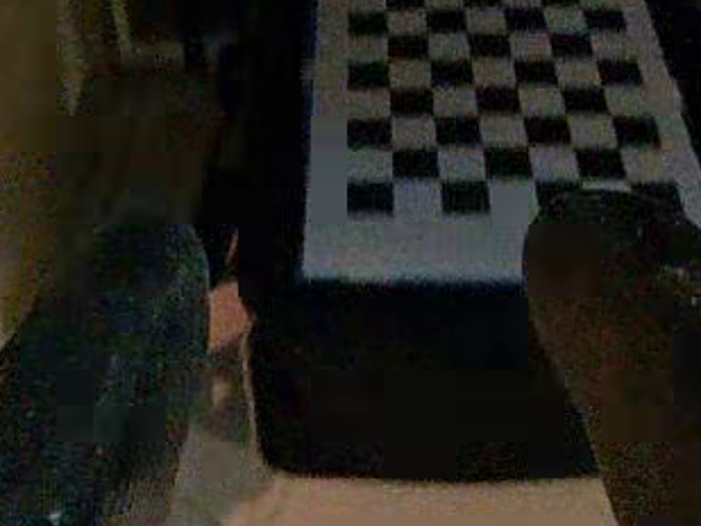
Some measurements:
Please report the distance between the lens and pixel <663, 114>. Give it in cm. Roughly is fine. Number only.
68
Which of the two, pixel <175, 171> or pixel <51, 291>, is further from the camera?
pixel <175, 171>
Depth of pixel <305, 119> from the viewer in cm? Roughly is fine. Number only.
69
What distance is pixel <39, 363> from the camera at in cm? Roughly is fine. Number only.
7
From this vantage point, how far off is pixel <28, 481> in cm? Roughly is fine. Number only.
6
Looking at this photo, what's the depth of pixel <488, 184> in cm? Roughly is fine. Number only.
64
